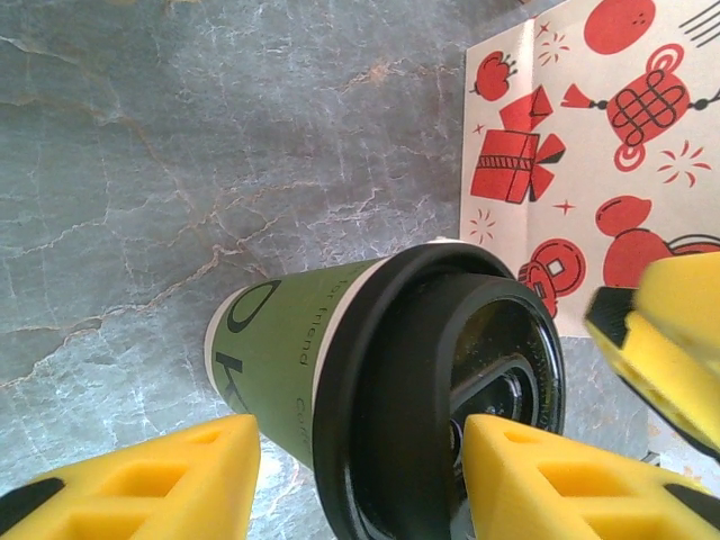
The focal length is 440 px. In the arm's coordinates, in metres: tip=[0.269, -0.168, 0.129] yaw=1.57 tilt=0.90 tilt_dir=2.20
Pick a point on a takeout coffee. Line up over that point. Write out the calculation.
Takeout coffee: pixel (371, 383)
Spot straight below the gripper: (359, 434)
Gap right in the image ≈ 0.005 m
Gap up in the image ≈ 0.010 m
Image right, in the arm's axes = (cos(yaw), sin(yaw)) = (cos(1.57), sin(1.57)) = (0.001, 1.000)
Image up, in the arm's axes = (-sin(yaw), cos(yaw)) = (-1.000, 0.001)
Move = gap right × image right + gap up × image up = 0.005 × (0.001, 1.000) + 0.010 × (-1.000, 0.001) = (-0.010, 0.005) m
Goal = tip + move = (0.269, -0.168) + (-0.010, 0.005) = (0.259, -0.163) m
Length of the move = √((-0.010)² + 0.005²) = 0.011 m
Lined up to begin with (within 0.02 m)? 0.011 < 0.02, so yes
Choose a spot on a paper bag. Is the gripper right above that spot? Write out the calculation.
Paper bag: pixel (585, 135)
Spot straight below the gripper: (359, 434)
Gap right in the image ≈ 0.204 m
Gap up in the image ≈ 0.115 m
Image right, in the arm's axes = (cos(yaw), sin(yaw)) = (cos(1.57), sin(1.57)) = (0.001, 1.000)
Image up, in the arm's axes = (-sin(yaw), cos(yaw)) = (-1.000, 0.001)
Move = gap right × image right + gap up × image up = 0.204 × (0.001, 1.000) + 0.115 × (-1.000, 0.001) = (-0.115, 0.204) m
Goal = tip + move = (0.269, -0.168) + (-0.115, 0.204) = (0.154, 0.036) m
Length of the move = √((-0.115)² + 0.204²) = 0.234 m
Lined up (within 0.02 m)? 0.234 ≥ 0.02, so no
